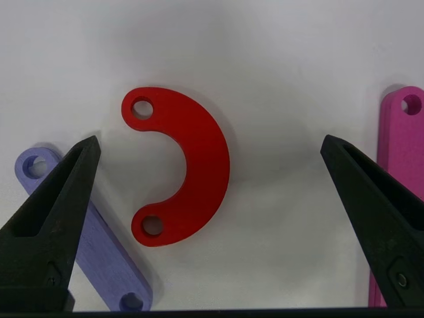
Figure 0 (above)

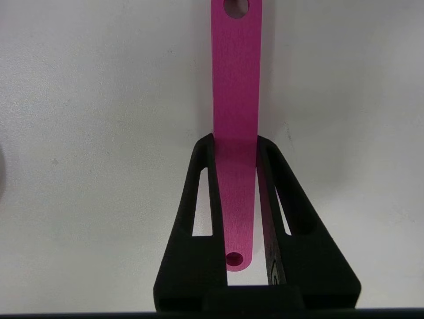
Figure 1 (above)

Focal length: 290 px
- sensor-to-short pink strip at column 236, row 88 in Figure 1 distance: 0.10 m
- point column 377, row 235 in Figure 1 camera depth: 0.15 m
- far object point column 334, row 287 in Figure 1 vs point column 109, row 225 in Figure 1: point column 109, row 225 in Figure 1
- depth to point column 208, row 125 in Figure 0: 0.12 m
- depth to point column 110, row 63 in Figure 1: 0.11 m
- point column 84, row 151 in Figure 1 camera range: 0.13 m
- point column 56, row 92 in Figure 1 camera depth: 0.12 m
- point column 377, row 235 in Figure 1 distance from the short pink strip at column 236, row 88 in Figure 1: 0.11 m
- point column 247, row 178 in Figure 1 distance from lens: 0.12 m
